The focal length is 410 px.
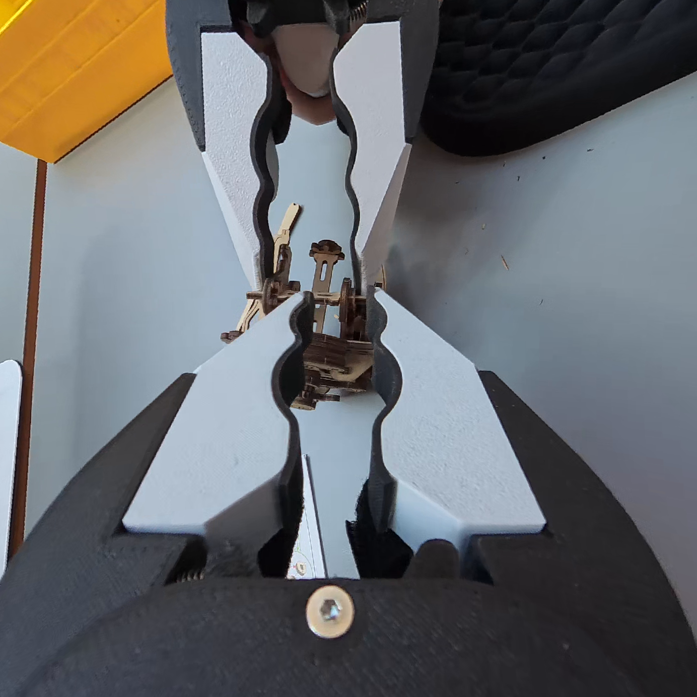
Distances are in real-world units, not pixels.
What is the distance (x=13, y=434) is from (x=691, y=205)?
491 mm

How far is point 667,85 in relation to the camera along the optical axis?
17.8cm

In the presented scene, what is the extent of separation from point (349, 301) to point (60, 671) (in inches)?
5.26

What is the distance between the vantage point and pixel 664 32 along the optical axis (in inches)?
6.46

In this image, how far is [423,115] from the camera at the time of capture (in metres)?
0.220

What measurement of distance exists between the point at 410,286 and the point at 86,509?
17.7cm

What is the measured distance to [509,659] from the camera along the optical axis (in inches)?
1.90

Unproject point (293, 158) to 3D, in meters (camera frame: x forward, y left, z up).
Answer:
(0.271, 0.038, 0.131)

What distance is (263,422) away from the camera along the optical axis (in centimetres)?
8.3

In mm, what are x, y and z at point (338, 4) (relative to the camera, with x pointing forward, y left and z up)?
(137, 4, 122)

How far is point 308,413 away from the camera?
230 mm

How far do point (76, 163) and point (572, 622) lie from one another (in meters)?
0.522

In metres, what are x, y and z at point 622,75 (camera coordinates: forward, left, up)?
(0.173, -0.118, 0.119)

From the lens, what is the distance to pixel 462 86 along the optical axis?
203 millimetres

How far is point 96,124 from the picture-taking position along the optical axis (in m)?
0.390

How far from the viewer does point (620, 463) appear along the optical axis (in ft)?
0.535
